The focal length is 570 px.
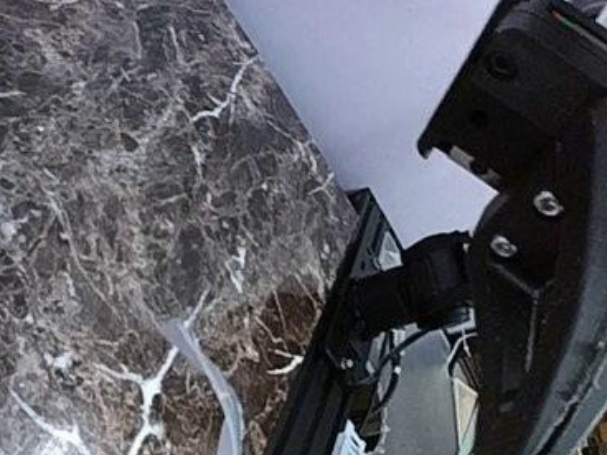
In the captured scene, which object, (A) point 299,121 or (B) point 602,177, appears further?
(A) point 299,121

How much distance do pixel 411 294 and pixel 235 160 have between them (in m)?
0.212

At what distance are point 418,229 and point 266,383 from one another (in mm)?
414

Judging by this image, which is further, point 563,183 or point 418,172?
point 418,172

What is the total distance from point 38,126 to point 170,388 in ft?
0.625

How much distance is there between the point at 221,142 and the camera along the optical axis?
50.3cm

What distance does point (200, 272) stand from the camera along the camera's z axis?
0.417 metres

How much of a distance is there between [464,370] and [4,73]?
2.595 feet

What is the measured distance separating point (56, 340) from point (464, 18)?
0.564 metres

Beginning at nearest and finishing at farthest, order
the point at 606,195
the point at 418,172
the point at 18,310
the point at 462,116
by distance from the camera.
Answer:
the point at 606,195
the point at 462,116
the point at 18,310
the point at 418,172

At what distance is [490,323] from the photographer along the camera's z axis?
130mm

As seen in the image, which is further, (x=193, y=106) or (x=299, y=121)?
(x=299, y=121)

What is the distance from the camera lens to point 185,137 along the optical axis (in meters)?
0.460

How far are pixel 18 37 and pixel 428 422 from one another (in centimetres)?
62.9

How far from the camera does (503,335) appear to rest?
126 millimetres

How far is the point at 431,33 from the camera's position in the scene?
0.643m

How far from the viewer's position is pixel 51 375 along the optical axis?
0.279 m

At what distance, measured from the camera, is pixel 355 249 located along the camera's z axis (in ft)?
2.188

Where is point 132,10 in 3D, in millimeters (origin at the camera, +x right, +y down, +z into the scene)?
(-146, -191, 456)

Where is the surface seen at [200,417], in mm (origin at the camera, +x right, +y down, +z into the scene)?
(-68, 130, 365)

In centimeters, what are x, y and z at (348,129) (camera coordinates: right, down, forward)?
(6.0, -12.6, 72.6)

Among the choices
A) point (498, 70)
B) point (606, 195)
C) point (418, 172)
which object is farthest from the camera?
point (418, 172)

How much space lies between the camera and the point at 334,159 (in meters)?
0.752
